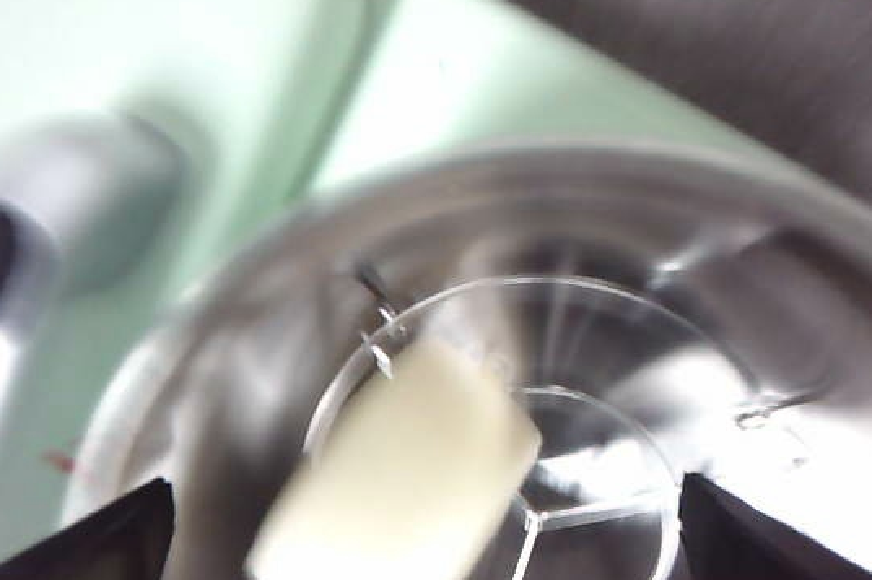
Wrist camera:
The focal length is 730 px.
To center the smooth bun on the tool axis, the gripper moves 6 mm to the left and 7 mm down.
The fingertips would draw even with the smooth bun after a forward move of 8 mm.
